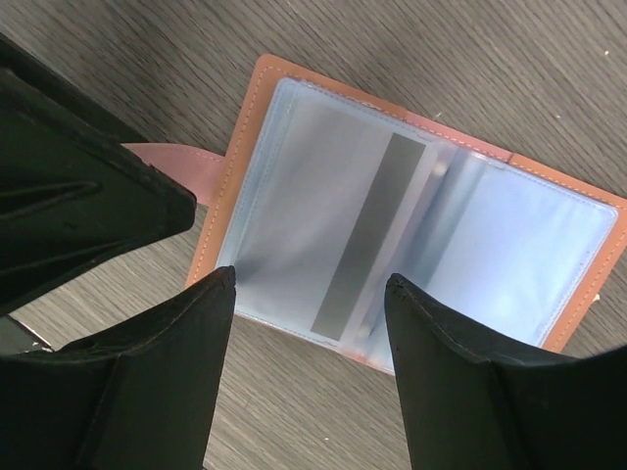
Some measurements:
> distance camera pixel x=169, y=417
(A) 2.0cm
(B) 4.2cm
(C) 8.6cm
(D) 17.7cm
C
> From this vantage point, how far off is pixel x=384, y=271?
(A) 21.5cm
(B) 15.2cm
B
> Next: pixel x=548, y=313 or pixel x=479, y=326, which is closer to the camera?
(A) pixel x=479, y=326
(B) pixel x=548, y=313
A
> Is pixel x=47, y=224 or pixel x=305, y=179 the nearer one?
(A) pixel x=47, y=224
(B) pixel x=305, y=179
A
